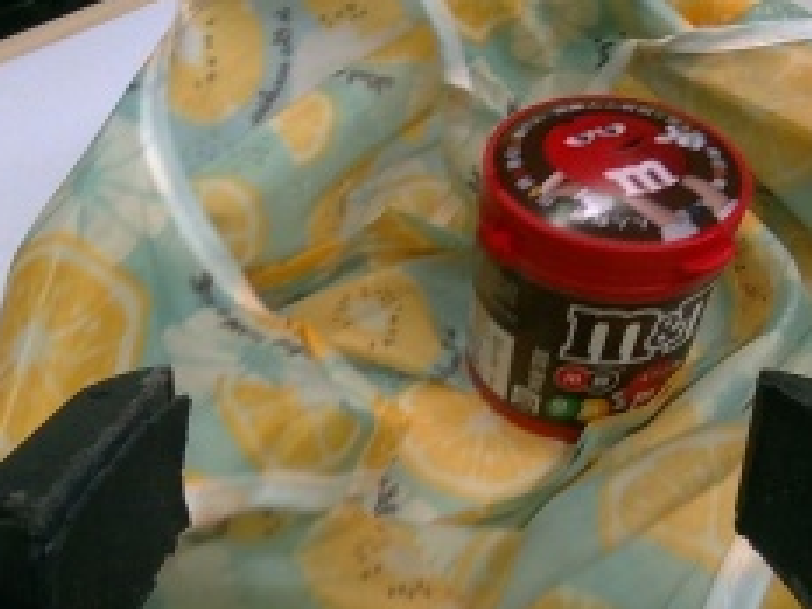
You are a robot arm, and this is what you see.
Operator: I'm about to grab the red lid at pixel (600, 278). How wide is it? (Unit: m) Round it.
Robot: 0.06 m
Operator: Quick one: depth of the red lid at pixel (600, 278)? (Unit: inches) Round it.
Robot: 7 in
